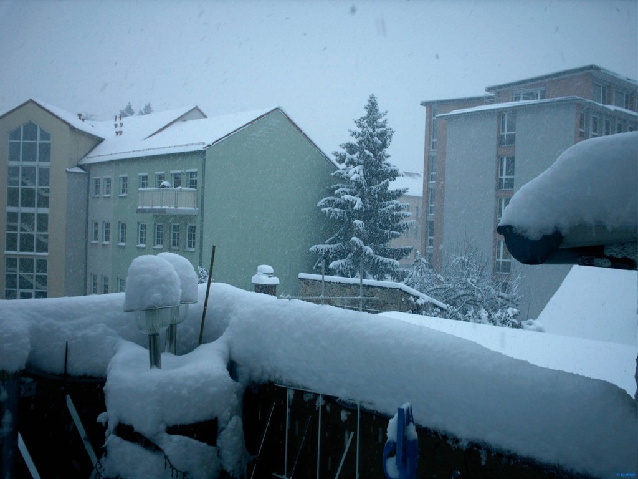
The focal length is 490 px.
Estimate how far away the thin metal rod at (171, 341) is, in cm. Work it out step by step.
Edge pixels: (172, 324), (170, 353)
Physical size ≈ 16.0 cm
Size in pixels = √((172 − 170)² + (353 − 324)²) = 29 px
Depth = focal length × physical size / size in pixels = 490 × 16.0 / 29 = 270.3 cm
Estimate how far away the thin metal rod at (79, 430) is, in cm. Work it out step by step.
Edge pixels: (65, 395), (96, 465)
Physical size ≈ 38.1 cm
Size in pixels = √((96 − 65)² + (465 − 395)²) = 77 px
Depth = focal length × physical size / size in pixels = 490 × 38.1 / 77 = 242.5 cm
